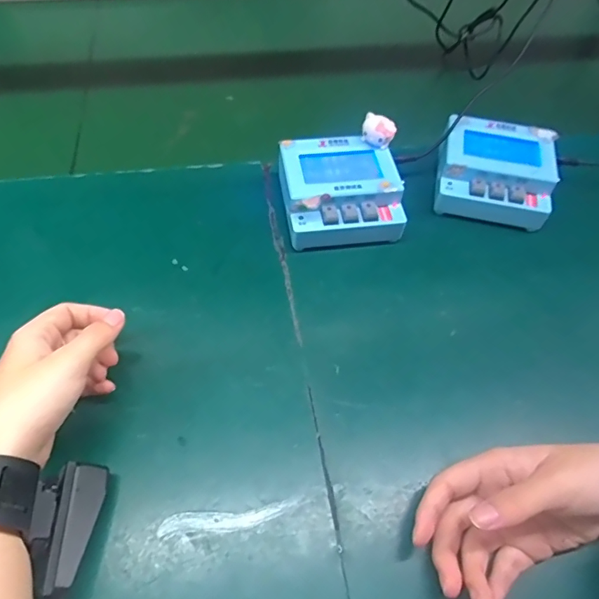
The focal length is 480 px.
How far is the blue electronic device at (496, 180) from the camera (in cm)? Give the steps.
Opposite edges: (438, 160), (559, 181)
Actual size ≈ 12.0 cm
Apparent size = sqrt((559 - 438)^2 + (181 - 160)^2) = 123 px
Distance = focal length * actual size / apparent size = 480 * 12.0 / 123 = 46.8 cm
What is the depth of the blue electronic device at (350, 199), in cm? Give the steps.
Opposite edges: (280, 189), (404, 189)
Actual size ≈ 11.4 cm
Apparent size = 404 - 280 = 124 px
Distance = focal length * actual size / apparent size = 480 * 11.4 / 124 = 44.1 cm
